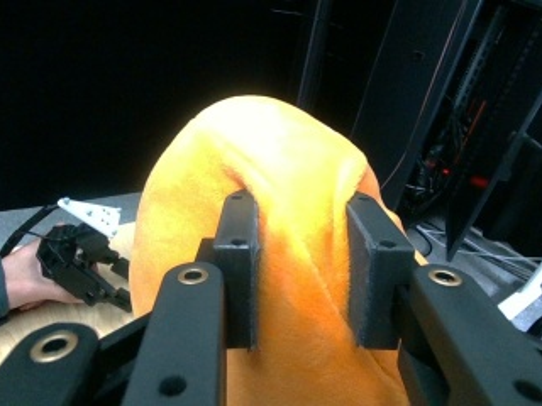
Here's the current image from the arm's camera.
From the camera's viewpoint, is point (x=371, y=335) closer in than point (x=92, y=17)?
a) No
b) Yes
b)
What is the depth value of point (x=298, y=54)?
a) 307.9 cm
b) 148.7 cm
b)
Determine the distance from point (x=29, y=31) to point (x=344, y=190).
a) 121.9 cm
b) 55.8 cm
a)
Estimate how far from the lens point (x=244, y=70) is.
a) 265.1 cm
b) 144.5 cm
b)
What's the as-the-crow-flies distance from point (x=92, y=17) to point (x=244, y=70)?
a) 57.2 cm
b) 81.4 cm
a)
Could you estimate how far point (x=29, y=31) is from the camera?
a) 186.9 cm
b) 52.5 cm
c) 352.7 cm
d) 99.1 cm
d)
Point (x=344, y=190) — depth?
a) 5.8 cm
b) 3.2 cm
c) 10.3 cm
c)
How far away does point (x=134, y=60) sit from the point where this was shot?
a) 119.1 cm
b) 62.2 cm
a)
